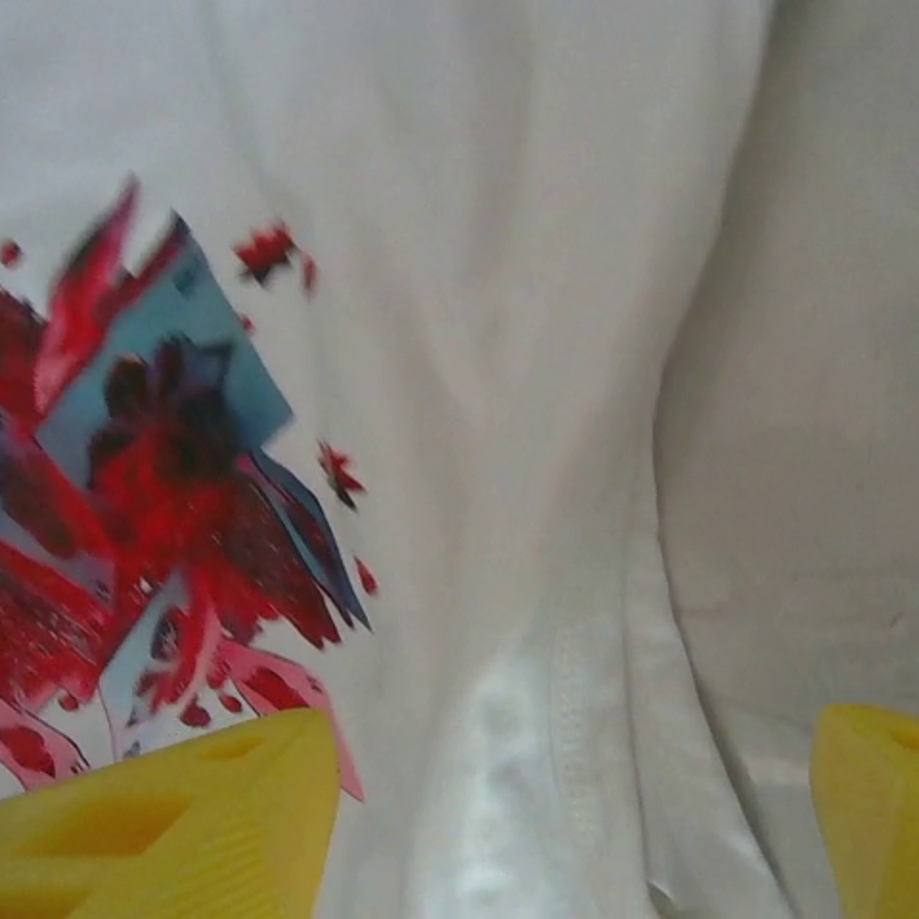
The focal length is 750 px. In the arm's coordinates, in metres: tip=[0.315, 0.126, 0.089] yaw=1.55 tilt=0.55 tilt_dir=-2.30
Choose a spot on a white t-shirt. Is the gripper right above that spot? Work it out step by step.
White t-shirt: at (412, 295)
Where the gripper would land: (721, 588)
Error right in the image: about -0.077 m
Error up in the image: about 0.066 m
Image right, in the arm's axes = (cos(yaw), sin(yaw)) = (cos(1.55), sin(1.55)) = (0.021, 1.000)
Image up, in the arm's axes = (-sin(yaw), cos(yaw)) = (-1.000, 0.021)
Move = error right * image right + error up * image up = -0.077 * (0.021, 1.000) + 0.066 * (-1.000, 0.021) = (-0.068, -0.076) m
New position = tip + move = (0.315, 0.126) + (-0.068, -0.076) = (0.247, 0.050) m
Distance to move = sqrt((-0.068)^2 + (-0.076)^2) = 0.102 m
Lined up (within 0.02 m)? 0.102 >= 0.02, so no
